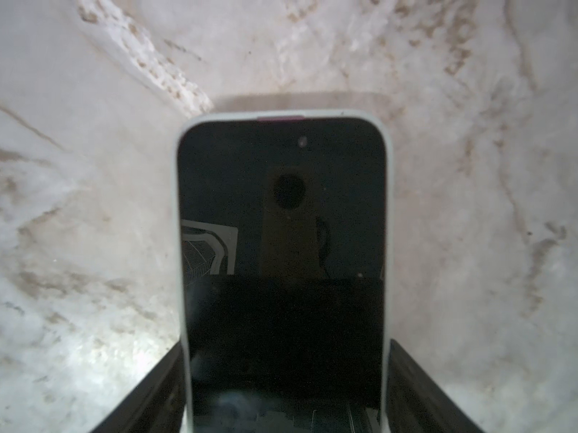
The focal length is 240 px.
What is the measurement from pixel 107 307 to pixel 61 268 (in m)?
0.022

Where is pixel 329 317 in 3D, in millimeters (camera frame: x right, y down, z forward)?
(15, 35, 89)

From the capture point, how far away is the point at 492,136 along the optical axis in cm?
9.3

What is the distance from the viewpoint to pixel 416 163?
3.67 inches

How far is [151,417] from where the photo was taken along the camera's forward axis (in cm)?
6.7

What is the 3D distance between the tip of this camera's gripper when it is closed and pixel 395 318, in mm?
46

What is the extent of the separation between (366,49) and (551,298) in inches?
4.64

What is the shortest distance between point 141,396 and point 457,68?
143mm

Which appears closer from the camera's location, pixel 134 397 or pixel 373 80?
pixel 134 397

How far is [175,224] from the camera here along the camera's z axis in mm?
93

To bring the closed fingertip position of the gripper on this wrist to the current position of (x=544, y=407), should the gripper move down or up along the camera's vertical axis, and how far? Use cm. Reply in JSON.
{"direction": "down", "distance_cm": 2.5}

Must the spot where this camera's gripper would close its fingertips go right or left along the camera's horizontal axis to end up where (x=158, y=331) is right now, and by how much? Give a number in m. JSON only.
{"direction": "left", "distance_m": 0.050}

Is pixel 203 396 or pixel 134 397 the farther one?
pixel 203 396

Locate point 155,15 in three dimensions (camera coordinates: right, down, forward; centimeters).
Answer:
(-4.8, -6.7, 8.6)

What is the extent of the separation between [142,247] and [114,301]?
2.3 cm

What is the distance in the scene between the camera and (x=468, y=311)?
3.91 inches

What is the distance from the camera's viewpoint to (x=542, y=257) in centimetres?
9.8

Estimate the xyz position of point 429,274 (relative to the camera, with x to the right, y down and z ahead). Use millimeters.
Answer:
(56, 22, 97)

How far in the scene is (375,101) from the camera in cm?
9.1

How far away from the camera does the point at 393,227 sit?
0.312ft

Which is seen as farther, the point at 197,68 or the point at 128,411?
the point at 197,68

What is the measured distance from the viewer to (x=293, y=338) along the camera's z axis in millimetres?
90

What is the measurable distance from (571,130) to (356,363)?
117 mm

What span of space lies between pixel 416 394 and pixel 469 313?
4.9 centimetres

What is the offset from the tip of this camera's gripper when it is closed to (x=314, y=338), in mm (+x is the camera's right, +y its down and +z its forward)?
(12, -7, -5)
